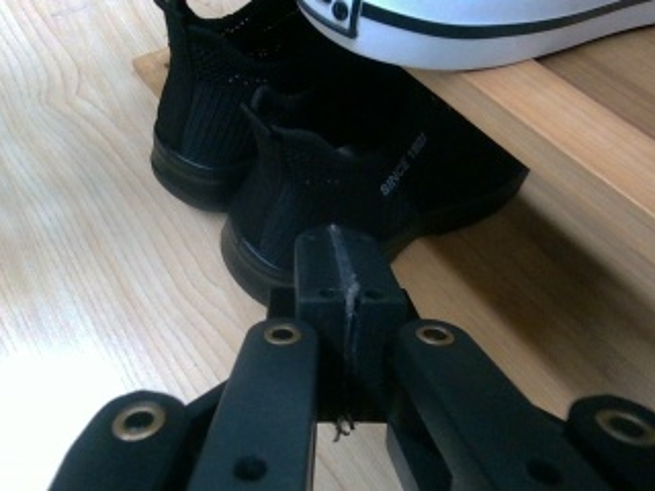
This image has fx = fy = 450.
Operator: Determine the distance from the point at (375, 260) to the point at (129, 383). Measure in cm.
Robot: 20.2
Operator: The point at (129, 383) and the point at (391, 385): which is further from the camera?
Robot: point at (129, 383)
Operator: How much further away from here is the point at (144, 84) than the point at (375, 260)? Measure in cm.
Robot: 26.4
